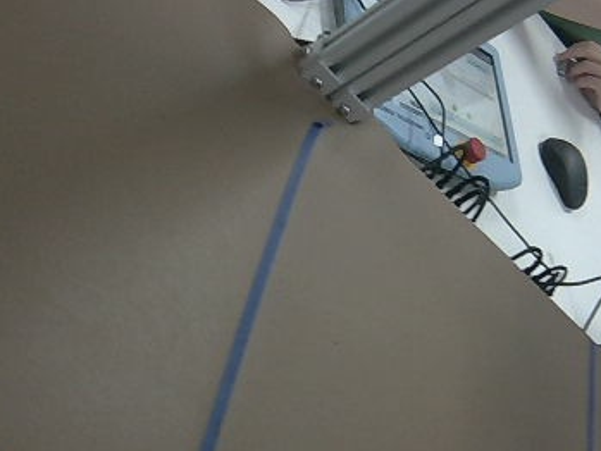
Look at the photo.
What's the depth of the surface at x=496, y=21 in this frame? Reply in plain English. Answer: 0.536 m from the camera.
What's the depth of the surface at x=532, y=54 in this frame? Reply in plain English. Answer: 1.132 m from the camera.
What's the depth of the surface at x=555, y=90 in this frame? Reply in plain English. Answer: 1.136 m from the camera.
What's the depth of the surface at x=446, y=145 in this frame? Reply in plain English. Answer: 0.846 m from the camera.
What's the depth of the surface at x=166, y=154 in this frame? Reply in plain English. Answer: 0.508 m from the camera.
What's the depth of the surface at x=192, y=276 in this frame? Reply in plain English. Answer: 0.482 m from the camera.
Distance from the surface at x=147, y=290 to the surface at x=446, y=145? Reply in plain English. Answer: Somewhere around 0.473 m.
I need the actual distance from the surface at x=555, y=90 to the surface at x=192, y=276, not the on-screen one. Reply in plain English. Answer: roughly 0.812 m
